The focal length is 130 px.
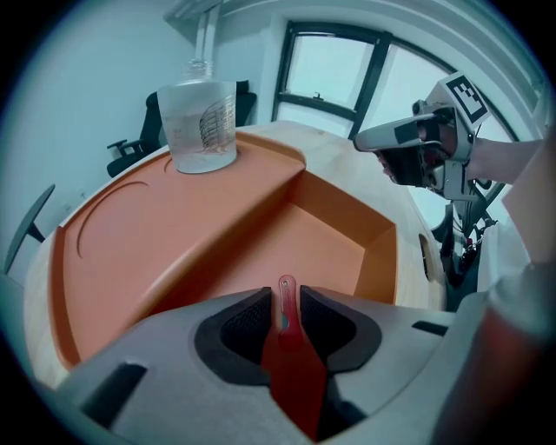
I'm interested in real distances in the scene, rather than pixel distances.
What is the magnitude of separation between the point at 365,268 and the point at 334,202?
0.274ft

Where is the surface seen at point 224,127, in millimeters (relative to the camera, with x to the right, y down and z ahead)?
(-45, -75, 86)

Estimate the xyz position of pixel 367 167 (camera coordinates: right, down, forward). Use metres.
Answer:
(0.310, -0.197, 0.402)

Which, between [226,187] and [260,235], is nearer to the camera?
[226,187]

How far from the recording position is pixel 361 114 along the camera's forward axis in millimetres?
857

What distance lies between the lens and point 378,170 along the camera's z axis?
0.41 m

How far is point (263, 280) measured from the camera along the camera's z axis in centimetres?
11.5

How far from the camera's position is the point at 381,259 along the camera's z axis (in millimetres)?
110

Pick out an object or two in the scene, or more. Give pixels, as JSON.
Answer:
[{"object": "red utility knife", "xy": [287, 334]}]

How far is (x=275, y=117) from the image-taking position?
4.286 ft

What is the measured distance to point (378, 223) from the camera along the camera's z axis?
0.13m

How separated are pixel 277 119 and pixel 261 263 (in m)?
1.76

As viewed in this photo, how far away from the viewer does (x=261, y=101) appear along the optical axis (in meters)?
1.03

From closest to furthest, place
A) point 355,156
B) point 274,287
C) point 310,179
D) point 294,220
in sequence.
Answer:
1. point 274,287
2. point 310,179
3. point 294,220
4. point 355,156

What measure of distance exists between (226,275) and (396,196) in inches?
17.60

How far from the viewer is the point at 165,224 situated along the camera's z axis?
6.6 centimetres

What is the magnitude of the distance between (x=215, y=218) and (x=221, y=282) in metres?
0.06

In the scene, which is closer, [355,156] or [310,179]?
[310,179]
